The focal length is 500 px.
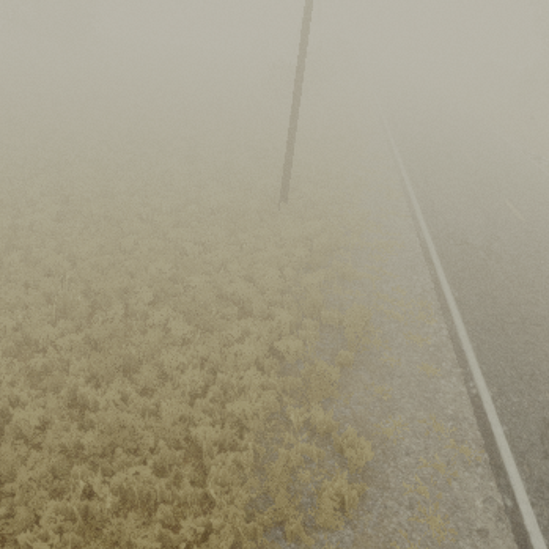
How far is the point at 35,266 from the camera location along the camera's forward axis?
12.3 m

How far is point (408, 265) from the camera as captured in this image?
49.0 ft

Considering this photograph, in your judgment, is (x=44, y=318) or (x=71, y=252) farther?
(x=71, y=252)

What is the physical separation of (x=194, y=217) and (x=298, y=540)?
10.5 metres

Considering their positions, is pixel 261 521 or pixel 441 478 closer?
pixel 261 521

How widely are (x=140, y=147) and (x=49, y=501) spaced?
1707 cm

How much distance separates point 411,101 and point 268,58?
24.1 meters

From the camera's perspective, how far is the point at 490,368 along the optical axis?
35.3ft

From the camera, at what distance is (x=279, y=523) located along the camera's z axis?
7.25 metres

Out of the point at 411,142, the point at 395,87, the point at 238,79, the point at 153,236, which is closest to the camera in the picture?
the point at 153,236

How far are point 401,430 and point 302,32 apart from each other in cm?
1155

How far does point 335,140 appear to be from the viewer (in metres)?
26.1

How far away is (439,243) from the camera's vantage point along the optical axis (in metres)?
16.2

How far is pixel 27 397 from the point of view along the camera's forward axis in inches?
324

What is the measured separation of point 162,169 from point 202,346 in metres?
11.7

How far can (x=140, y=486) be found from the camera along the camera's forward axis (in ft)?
23.6

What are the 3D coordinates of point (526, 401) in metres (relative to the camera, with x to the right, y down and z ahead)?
(4.60, 2.32, 9.98)

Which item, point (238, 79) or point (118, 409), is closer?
point (118, 409)

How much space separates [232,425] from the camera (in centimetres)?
865

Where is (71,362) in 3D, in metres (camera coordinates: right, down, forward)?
(-3.83, 1.63, 9.24)

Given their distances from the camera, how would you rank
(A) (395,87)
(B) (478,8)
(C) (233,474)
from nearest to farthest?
1. (C) (233,474)
2. (A) (395,87)
3. (B) (478,8)

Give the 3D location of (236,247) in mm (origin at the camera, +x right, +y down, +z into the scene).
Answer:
(-1121, -794, 14131)
